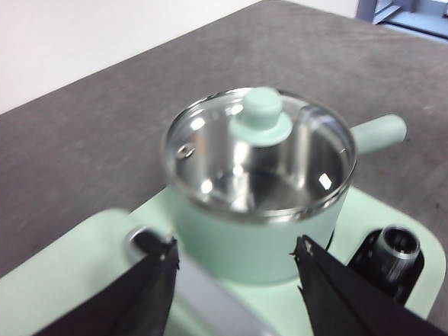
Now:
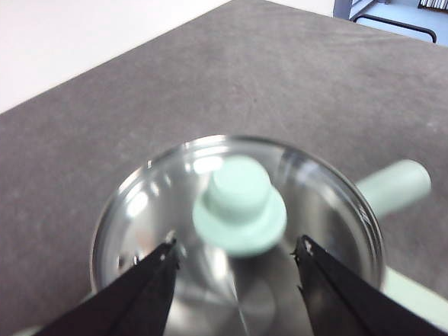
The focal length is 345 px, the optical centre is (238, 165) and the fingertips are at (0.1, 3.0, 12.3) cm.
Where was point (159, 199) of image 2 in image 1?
[210, 127]
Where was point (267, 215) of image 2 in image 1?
[279, 126]
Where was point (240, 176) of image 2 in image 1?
[262, 96]
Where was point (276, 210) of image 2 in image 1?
[285, 124]
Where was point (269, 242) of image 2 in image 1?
[279, 141]
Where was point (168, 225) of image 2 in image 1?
[214, 147]
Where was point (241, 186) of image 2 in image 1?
[263, 101]
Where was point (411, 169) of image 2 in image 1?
[393, 120]
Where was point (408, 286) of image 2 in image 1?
[385, 208]
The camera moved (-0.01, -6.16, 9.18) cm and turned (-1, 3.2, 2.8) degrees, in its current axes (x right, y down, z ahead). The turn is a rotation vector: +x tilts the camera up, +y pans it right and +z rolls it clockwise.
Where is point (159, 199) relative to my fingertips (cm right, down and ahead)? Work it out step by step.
Match in image 1: (210, 127)
Lens distortion: small
Corrected for the turn = (210, 127) rotated by (1, -3.2, -2.8) degrees = (188, 123)
Parallax in y = 123 - 199 = -76 px
Pixels from centre = 123 - 165 = -42 px
Depth = (focal length * move down - pixels from centre * move ahead) / parallax = (345 * (-6.16) - (-42) * 9.18) / (-76) = (-2125.2 - (-385.56)) / (-76) = -1739.64 / (-76) = 22.9 cm
Right of the camera = (x - centre x) * depth / focal length = (159 - 238) * 22.9 / 345 = -5.2 cm
Down from the camera = (y - centre y) * depth / focal length = (199 - 165) * 22.9 / 345 = 2.3 cm
From the fingertips = (right, down, depth) - fingertips = (-5.2, 2.3, 22.9) - (0.1, 3.0, 12.3) = (-5.3, -0.7, 10.6) cm
Between the fingers? no
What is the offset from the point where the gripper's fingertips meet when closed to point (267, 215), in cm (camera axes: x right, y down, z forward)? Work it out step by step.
Match in image 1: (279, 126)
Lens distortion: small
Corrected for the turn = (279, 126) rotated by (1, -3.2, -2.8) degrees = (258, 119)
Parallax in y = 119 - 215 = -96 px
Pixels from centre = 119 - 165 = -46 px
Depth = (focal length * move down - pixels from centre * move ahead) / parallax = (345 * (-6.16) - (-46) * 9.18) / (-96) = (-2125.2 - (-422.28)) / (-96) = -1702.92 / (-96) = 17.7 cm
Right of the camera = (x - centre x) * depth / focal length = (267 - 238) * 17.7 / 345 = 1.5 cm
Down from the camera = (y - centre y) * depth / focal length = (215 - 165) * 17.7 / 345 = 2.6 cm
From the fingertips = (right, down, depth) - fingertips = (1.5, 2.6, 17.7) - (0.1, 3.0, 12.3) = (1.4, -0.4, 5.4) cm
Between the fingers? no
